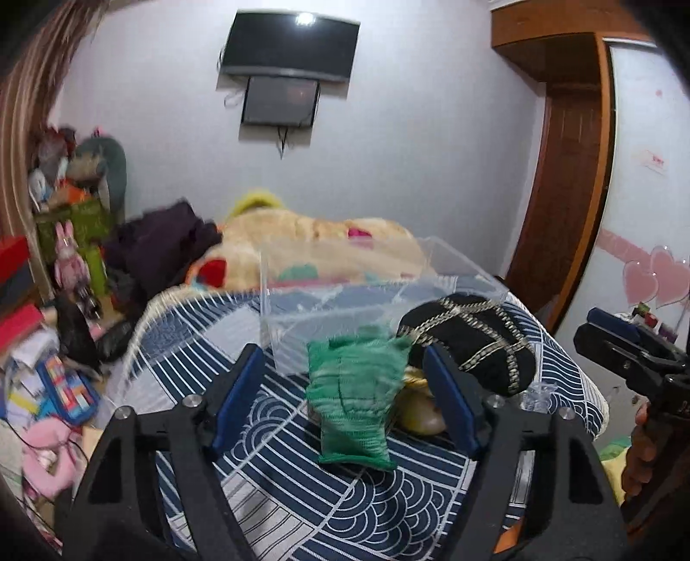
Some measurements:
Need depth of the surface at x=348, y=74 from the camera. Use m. ~1.16 m
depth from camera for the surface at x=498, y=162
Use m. ~1.70 m
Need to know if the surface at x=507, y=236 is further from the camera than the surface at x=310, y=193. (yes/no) Yes
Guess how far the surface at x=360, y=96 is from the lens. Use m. ~1.29 m
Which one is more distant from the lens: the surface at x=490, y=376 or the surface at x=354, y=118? The surface at x=354, y=118
